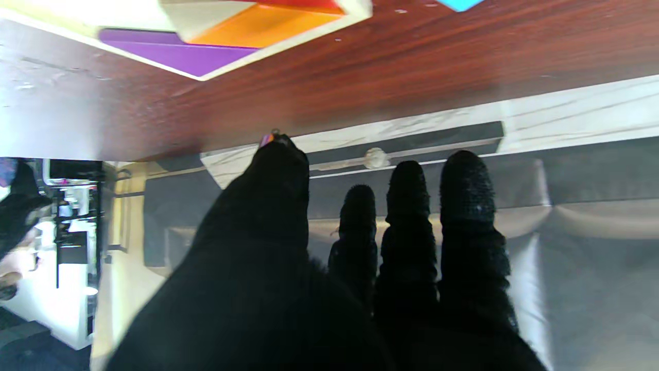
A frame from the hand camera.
1. Calculate the distance from the spot at (642, 104) to the spot at (347, 213). In centimeters, please. Digits only.
44.9
2. Roughly how much farther back than the spot at (258, 45) is the spot at (556, 239) (centimeters)? Digits only.
20.6
3. Can you tell me which is farther away, the spot at (347, 213) or the spot at (566, 47)?
spot at (566, 47)
4. Roughly how far is the spot at (258, 45) from the spot at (556, 239) in the actual scene (centimeters)? Digits only.
44.9
5. Give me the range from the camera to the spot at (522, 181). In centimeters, please. Digits only.
40.7
6. What's the range from the camera to the spot at (642, 104) (centimeters)? Digits only.
34.6
